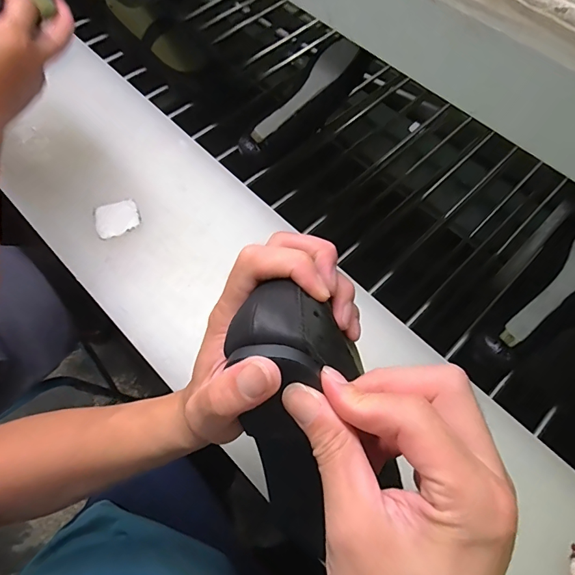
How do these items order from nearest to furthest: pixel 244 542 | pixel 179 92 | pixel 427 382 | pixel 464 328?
pixel 427 382, pixel 244 542, pixel 464 328, pixel 179 92

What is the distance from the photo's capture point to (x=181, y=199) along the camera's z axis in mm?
554

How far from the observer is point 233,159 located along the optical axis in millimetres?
659

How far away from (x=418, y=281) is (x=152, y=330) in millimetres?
358

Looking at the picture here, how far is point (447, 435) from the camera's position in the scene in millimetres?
171

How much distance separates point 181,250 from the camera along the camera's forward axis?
1.684ft

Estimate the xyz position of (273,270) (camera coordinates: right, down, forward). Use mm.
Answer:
(-8, -10, 231)

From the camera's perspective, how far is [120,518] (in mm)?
495

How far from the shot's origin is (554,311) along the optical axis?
0.500 m

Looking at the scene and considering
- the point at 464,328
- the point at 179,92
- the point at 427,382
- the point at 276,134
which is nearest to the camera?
the point at 427,382

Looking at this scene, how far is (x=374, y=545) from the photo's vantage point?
16.8cm

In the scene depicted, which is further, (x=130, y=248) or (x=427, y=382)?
(x=130, y=248)

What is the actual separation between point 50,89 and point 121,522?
0.641 meters

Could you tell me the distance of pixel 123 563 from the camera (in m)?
0.415

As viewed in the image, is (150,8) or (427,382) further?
(150,8)

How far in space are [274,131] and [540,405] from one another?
52.5 cm

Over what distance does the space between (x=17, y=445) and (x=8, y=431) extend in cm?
2.8

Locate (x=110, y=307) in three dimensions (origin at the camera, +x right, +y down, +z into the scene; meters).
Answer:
(-0.205, 0.023, 0.476)

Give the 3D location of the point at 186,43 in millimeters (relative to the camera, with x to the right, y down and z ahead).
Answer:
(-164, -396, 670)

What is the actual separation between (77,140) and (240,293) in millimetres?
504

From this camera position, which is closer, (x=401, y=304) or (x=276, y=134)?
(x=401, y=304)

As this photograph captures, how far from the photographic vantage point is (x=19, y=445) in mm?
329

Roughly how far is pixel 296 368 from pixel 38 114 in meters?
0.666
